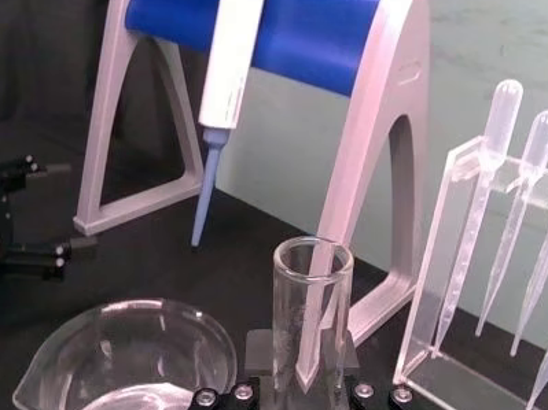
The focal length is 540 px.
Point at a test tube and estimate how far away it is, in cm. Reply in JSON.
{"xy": [308, 406], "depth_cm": 13.7}
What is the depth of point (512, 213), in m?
0.326
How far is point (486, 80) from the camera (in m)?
0.701
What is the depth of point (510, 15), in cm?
65.0
